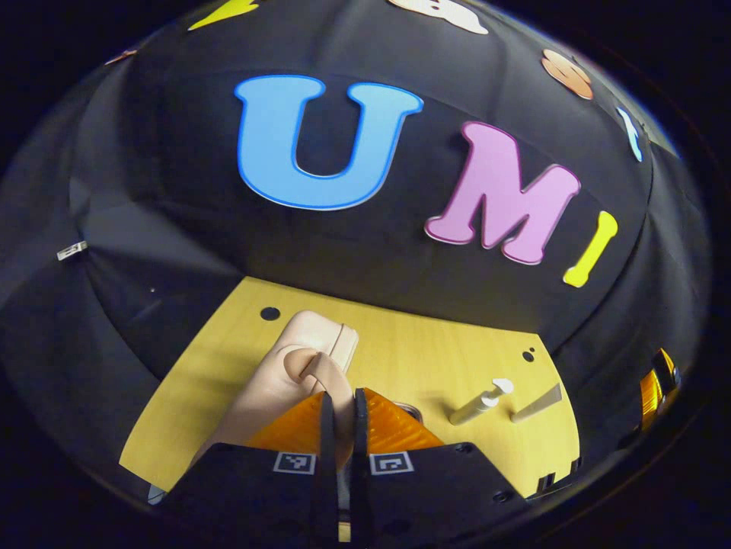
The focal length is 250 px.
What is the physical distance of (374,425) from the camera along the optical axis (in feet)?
0.303

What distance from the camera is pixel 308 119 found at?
344 mm

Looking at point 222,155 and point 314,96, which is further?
point 222,155

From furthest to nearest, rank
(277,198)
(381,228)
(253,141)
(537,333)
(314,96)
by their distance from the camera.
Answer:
1. (537,333)
2. (381,228)
3. (277,198)
4. (253,141)
5. (314,96)

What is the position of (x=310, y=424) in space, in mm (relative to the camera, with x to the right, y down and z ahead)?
(-24, 77, 90)

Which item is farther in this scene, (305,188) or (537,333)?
(537,333)

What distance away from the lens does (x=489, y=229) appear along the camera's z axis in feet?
1.647

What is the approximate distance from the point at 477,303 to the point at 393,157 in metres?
0.512

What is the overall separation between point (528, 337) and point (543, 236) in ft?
1.647

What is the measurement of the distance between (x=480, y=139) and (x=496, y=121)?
0.226 feet

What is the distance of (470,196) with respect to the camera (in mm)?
452

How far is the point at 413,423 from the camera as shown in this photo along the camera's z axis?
0.307ft

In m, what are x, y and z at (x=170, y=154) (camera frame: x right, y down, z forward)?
(-0.439, -0.319, 0.360)

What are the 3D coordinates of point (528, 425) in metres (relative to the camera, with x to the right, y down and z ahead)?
(0.456, 0.460, 0.429)

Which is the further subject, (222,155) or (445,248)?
(445,248)

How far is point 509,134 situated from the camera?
35.5 cm

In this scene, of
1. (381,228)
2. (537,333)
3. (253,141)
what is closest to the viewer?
(253,141)

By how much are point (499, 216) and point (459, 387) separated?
1.591 ft

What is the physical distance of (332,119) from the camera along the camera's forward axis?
348 mm

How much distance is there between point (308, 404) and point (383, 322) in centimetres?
62.2

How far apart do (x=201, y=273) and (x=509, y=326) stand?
3.427 feet

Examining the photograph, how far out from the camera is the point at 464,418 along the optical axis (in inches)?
16.31

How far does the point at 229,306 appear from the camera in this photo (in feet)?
2.044
